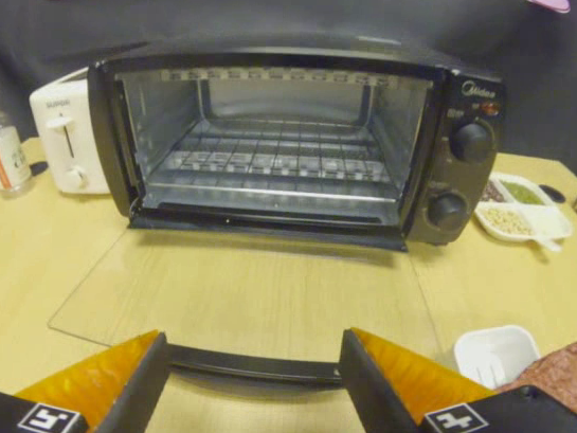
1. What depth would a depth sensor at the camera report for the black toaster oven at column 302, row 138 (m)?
0.447 m
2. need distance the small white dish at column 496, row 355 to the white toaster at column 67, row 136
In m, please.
0.492 m
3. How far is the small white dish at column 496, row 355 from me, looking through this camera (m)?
0.199 m
